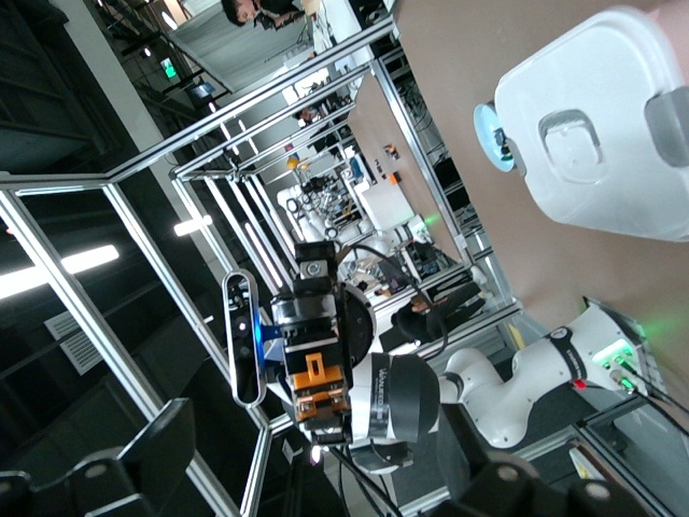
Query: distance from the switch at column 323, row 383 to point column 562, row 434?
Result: 77.8 inches
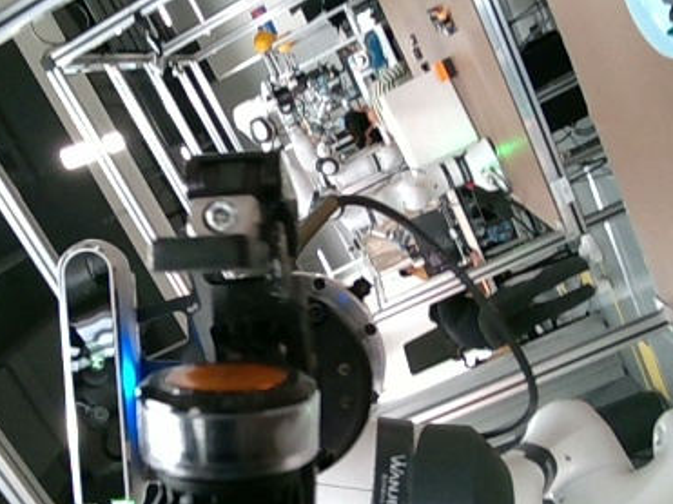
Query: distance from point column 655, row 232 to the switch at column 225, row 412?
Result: 56.2 inches
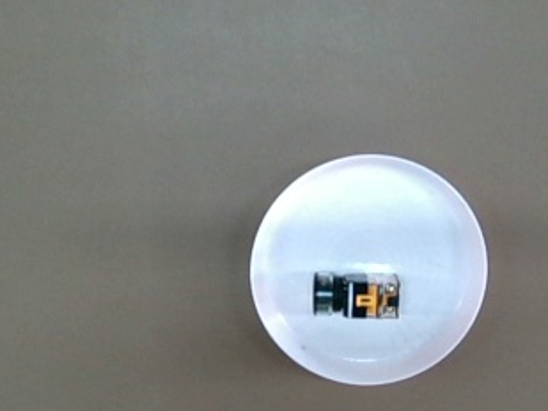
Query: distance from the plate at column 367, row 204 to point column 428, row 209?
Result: 1.9 inches
